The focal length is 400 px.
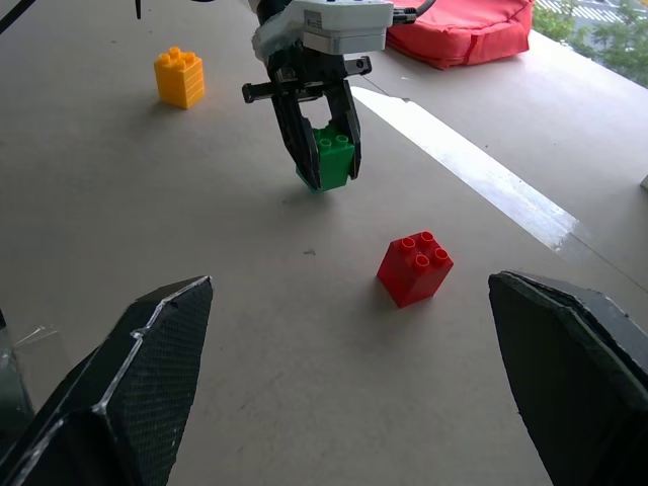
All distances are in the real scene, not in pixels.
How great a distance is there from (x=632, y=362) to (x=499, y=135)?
1.335ft

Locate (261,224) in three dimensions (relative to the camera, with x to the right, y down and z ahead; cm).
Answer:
(-4.1, -1.4, 29.3)

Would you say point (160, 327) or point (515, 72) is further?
point (515, 72)

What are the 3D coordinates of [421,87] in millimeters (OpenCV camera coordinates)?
(121, -182, 465)

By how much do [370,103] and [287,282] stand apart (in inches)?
9.92

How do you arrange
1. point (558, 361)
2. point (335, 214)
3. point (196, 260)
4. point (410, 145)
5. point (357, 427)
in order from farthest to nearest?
point (410, 145), point (335, 214), point (196, 260), point (357, 427), point (558, 361)

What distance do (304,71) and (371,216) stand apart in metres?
0.12

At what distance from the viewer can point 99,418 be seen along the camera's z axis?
0.06 metres

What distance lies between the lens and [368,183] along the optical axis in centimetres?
33.8

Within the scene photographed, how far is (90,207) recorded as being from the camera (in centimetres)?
28.3

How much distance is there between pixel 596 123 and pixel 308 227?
1.292 feet

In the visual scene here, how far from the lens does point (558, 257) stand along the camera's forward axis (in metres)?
0.31

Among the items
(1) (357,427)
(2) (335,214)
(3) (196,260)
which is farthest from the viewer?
(2) (335,214)

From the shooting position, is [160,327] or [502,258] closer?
[160,327]

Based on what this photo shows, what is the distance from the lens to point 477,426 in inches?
8.46

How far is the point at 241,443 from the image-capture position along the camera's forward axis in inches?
7.70

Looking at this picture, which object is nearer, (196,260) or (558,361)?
(558,361)

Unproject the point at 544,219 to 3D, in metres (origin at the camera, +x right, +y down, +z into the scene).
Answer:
(0.193, -0.020, 0.338)

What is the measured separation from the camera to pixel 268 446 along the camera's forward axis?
0.646ft

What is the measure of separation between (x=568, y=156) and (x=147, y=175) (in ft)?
1.33

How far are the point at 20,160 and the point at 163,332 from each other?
12.47 inches

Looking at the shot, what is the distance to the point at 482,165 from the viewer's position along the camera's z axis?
378 mm

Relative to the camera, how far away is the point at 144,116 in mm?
359
